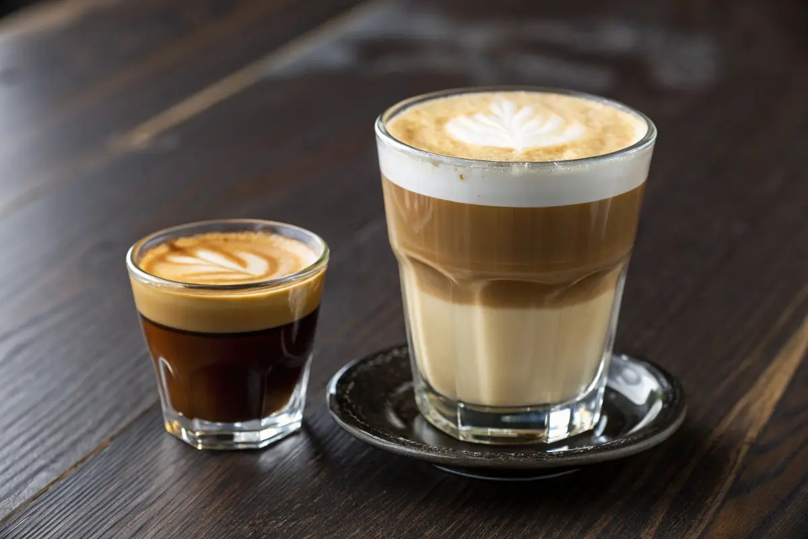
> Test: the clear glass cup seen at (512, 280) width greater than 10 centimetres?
no
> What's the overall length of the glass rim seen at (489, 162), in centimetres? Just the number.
8.9
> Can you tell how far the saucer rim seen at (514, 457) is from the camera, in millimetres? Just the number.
481
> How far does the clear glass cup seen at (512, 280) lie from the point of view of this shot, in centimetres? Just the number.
50.4
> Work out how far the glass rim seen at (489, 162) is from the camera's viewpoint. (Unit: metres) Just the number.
0.483
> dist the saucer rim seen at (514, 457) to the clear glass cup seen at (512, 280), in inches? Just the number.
2.3
